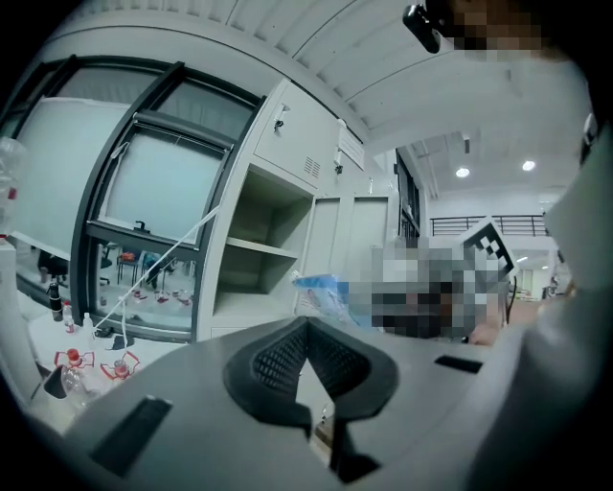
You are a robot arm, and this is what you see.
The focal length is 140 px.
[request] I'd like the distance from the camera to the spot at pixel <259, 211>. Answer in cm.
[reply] 78.1
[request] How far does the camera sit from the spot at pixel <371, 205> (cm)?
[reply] 41.2
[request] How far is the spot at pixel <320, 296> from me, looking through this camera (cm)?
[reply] 20.4
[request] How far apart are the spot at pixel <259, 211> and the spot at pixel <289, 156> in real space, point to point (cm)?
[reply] 41.9
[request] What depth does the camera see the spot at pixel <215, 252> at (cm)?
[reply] 31.3
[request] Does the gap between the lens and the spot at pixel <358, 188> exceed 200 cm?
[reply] no
